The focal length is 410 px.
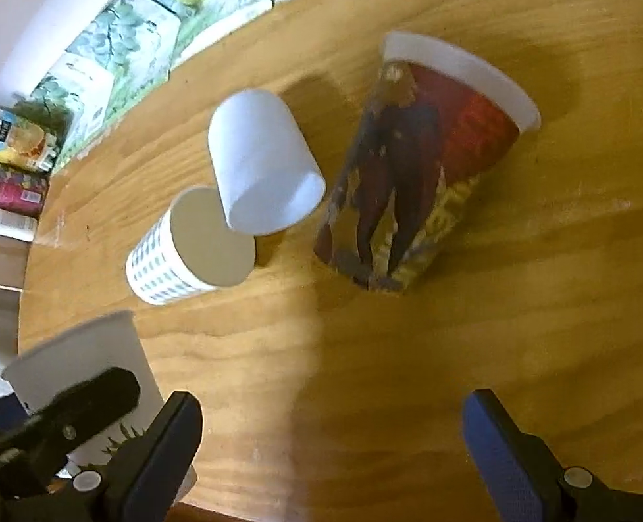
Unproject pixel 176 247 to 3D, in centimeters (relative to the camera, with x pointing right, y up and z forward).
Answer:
(-8.8, 0.9, 23.6)

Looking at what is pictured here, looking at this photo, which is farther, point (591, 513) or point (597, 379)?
point (597, 379)

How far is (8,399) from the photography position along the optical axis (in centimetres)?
15.3

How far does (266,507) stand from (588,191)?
0.285 meters

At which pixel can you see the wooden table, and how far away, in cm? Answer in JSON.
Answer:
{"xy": [591, 284], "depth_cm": 17.3}

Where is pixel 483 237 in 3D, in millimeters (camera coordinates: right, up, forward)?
(88, 14, 209)

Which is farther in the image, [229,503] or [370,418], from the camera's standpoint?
[229,503]

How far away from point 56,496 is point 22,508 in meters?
0.011

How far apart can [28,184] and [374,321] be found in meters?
0.649

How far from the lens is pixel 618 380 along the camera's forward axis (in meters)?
0.156

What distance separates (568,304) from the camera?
7.02 inches

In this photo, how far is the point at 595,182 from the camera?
0.592ft

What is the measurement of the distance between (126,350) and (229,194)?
0.395ft

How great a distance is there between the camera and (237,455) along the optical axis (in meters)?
0.265

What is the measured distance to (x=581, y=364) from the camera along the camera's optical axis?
0.552ft

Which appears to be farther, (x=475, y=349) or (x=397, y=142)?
(x=475, y=349)

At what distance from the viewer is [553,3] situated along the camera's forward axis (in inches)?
8.10

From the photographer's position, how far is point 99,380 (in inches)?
5.17
